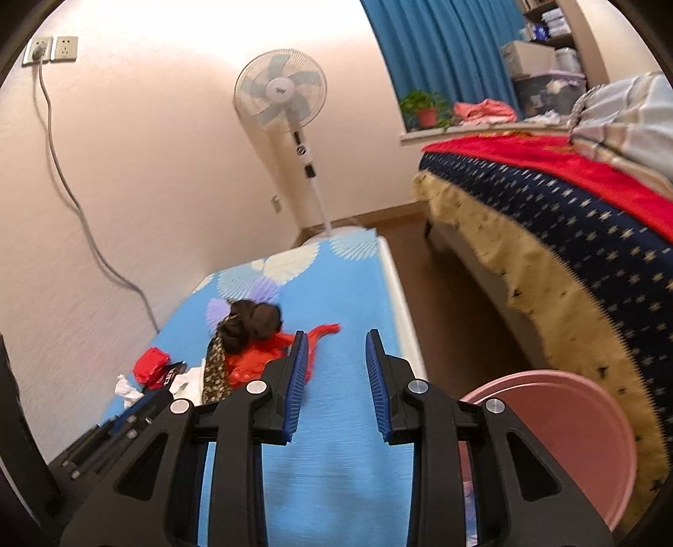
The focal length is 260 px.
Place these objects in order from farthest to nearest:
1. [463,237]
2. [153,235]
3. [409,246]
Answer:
[409,246]
[463,237]
[153,235]

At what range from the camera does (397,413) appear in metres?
0.07

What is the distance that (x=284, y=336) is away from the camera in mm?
244

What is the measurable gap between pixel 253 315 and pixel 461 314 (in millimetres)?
720

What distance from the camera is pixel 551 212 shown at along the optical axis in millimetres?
254

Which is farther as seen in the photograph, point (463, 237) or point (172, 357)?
point (463, 237)

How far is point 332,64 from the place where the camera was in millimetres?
1108

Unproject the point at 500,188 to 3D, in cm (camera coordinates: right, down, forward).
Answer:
(30.4, -16.3, 38.9)

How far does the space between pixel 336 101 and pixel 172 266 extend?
1.26 metres

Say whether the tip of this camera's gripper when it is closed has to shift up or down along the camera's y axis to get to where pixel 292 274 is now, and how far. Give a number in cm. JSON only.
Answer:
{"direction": "up", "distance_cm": 4.2}

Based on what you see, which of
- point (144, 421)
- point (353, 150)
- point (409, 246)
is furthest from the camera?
point (353, 150)

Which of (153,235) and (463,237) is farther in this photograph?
(463,237)

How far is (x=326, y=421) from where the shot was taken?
8.42 inches

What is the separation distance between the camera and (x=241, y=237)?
0.89 meters

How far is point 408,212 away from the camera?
1543 millimetres

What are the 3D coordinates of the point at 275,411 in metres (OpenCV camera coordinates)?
(-0.019, 0.043, 0.073)

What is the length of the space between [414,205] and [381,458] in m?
1.55

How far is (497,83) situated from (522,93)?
248mm

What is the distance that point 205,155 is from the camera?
2.328 ft

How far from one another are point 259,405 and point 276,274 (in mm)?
464

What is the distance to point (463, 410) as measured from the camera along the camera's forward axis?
6.9cm

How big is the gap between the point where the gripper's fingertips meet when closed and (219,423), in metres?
0.08

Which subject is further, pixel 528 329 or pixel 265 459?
pixel 528 329

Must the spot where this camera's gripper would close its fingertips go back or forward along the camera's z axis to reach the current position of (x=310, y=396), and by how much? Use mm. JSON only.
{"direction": "forward", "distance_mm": 117}

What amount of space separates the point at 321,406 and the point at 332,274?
258mm

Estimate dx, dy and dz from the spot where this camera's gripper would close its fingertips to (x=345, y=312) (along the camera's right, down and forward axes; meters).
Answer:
(0.012, 0.012, 0.220)

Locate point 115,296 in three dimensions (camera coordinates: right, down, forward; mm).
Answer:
(-407, 37, 347)
